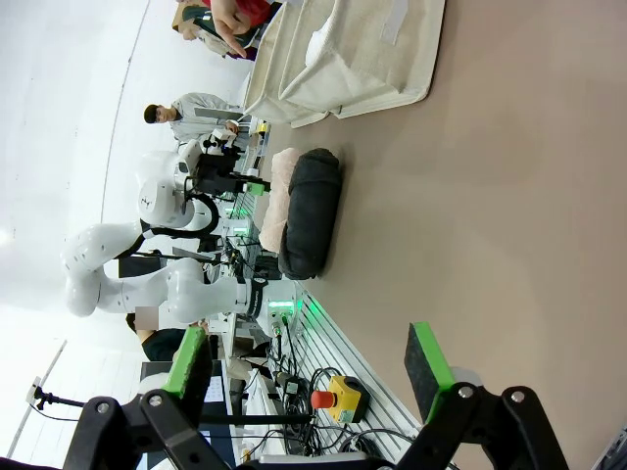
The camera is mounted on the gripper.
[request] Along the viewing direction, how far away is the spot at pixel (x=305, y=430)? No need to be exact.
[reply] Approximately 35 in.
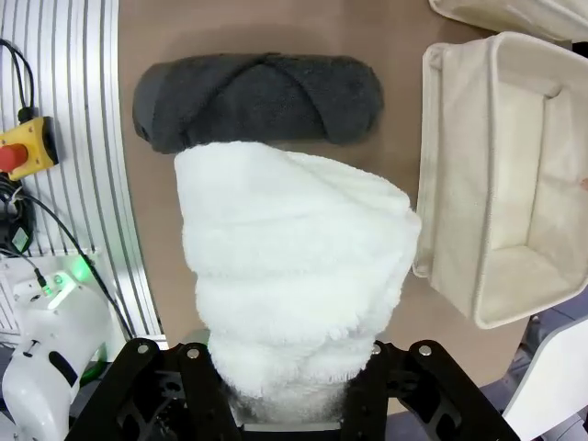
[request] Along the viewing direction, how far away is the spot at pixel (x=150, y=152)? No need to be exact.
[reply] Approximately 12 in.
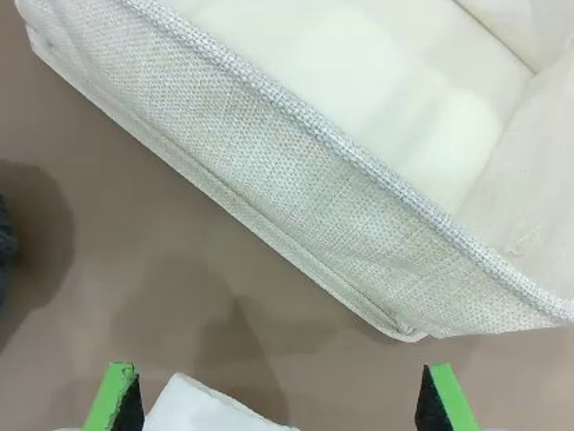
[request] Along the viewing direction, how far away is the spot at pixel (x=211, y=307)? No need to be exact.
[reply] Approximately 9 in.
